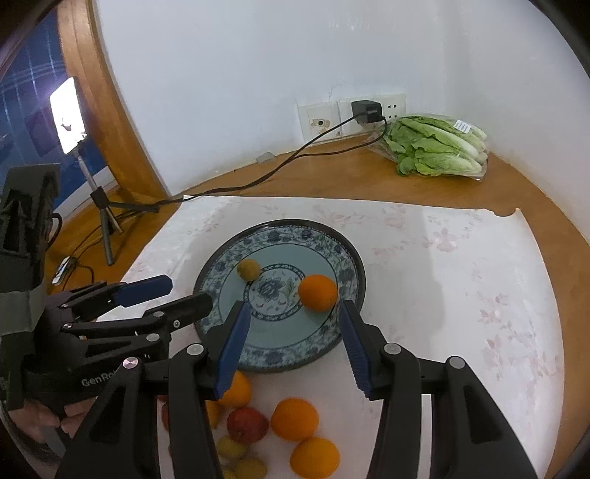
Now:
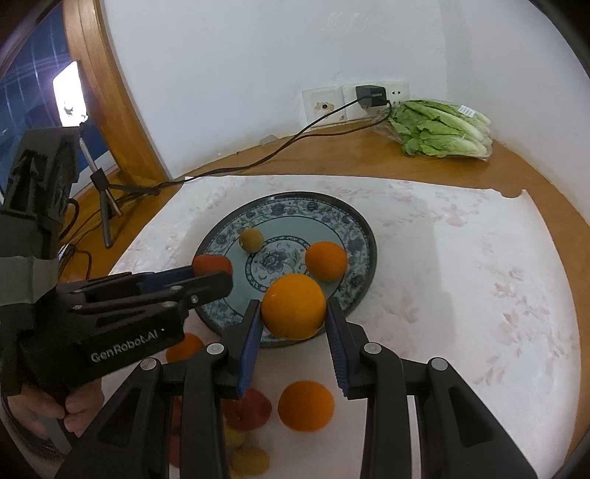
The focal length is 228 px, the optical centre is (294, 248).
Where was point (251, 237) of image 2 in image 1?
[248, 266]
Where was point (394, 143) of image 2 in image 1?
[388, 162]
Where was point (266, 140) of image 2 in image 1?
[263, 158]
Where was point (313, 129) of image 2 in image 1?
[310, 147]
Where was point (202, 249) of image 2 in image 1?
[203, 275]
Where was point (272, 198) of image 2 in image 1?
[267, 225]
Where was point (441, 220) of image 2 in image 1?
[431, 246]
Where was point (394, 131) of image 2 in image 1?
[388, 150]
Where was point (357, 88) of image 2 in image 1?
[352, 104]
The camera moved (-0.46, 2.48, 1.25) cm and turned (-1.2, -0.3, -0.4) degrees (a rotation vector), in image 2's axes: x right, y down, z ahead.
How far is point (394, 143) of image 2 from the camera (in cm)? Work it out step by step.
Same point in image 1: (388, 162)
Lens distortion: too large to triangulate
Depth ≈ 35.0 cm
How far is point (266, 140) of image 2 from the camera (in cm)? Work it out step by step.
Same point in image 1: (263, 158)
Lens distortion: too large to triangulate
Depth ≈ 43.9 cm
